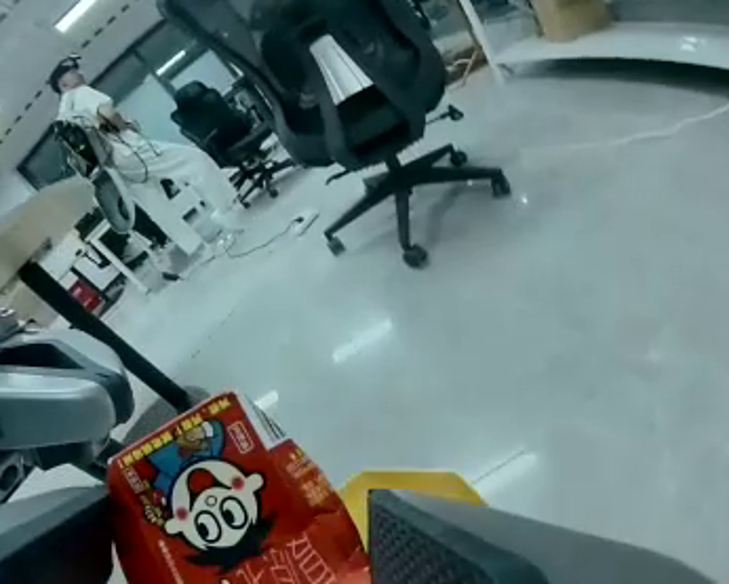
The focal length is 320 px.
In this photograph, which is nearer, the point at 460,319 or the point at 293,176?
the point at 460,319

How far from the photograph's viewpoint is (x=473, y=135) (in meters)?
1.680

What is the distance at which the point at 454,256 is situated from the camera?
105.0cm

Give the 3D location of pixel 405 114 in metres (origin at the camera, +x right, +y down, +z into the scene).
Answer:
(0.128, -0.451, 0.839)

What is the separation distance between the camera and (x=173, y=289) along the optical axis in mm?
2205

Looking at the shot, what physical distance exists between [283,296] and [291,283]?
8.2cm

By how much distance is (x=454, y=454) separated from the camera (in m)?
0.593

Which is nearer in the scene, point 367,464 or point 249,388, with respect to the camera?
point 367,464

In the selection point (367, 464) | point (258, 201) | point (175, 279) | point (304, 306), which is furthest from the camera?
point (258, 201)

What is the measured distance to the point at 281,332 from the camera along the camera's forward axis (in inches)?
44.19

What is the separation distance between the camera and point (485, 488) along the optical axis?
52.6 centimetres

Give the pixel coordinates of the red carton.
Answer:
[239, 566]

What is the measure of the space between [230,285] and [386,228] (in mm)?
897

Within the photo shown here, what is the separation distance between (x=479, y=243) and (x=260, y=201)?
229.2 centimetres

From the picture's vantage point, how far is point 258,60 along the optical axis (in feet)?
2.571

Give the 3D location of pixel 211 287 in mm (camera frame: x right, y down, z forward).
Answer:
(-901, -42, 1790)

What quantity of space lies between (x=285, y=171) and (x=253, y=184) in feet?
1.233

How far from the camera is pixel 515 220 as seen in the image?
1.060m
